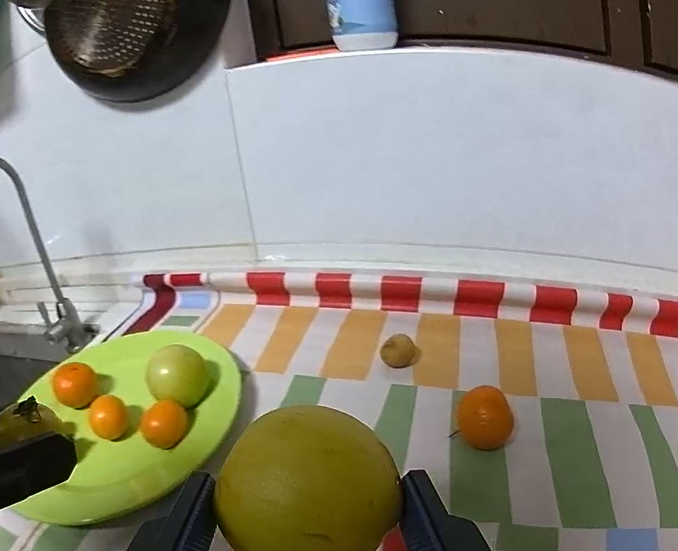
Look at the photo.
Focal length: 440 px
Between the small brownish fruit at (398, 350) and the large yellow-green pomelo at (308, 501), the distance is 0.25m.
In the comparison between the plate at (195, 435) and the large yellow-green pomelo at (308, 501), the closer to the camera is the large yellow-green pomelo.
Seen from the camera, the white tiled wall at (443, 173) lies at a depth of 0.38m.
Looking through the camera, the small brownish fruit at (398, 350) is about 0.34m away.
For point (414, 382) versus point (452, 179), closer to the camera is point (414, 382).
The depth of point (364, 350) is 0.37m.
